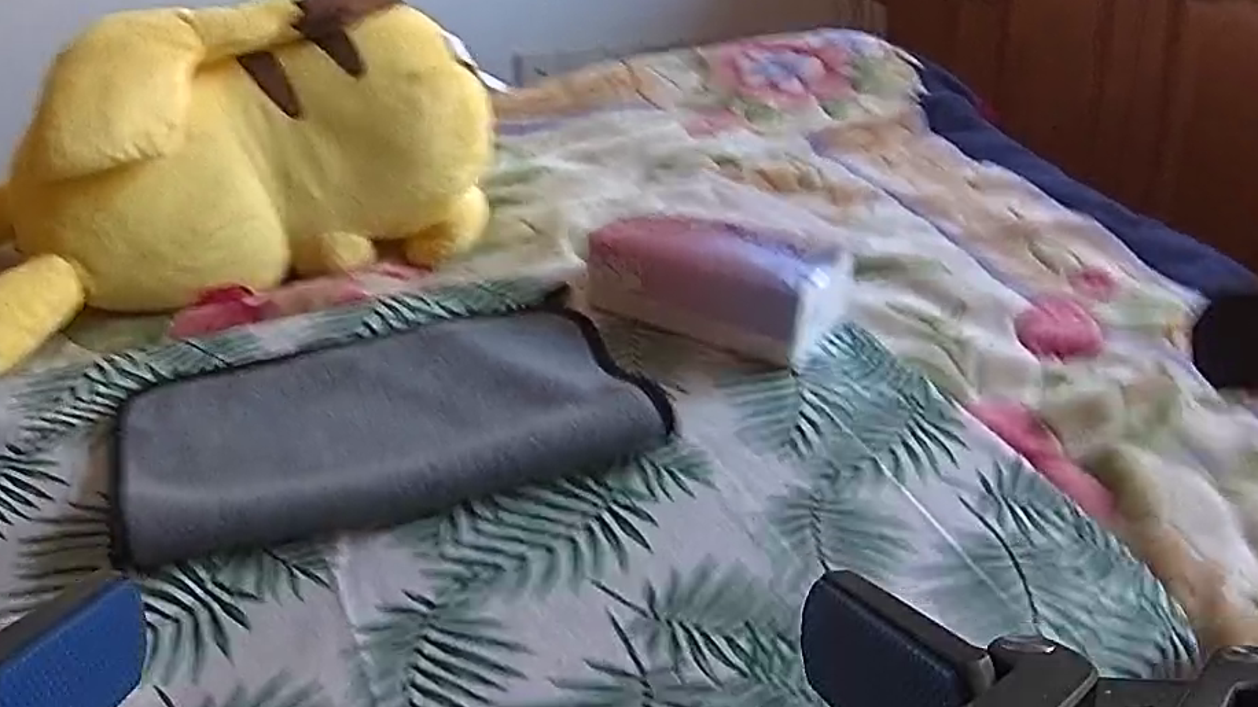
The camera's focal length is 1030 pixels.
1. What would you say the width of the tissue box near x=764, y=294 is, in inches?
3.0 inches, roughly.
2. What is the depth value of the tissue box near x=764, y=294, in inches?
23.5 inches or so.
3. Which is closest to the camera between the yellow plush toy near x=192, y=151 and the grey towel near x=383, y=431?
It's the grey towel.
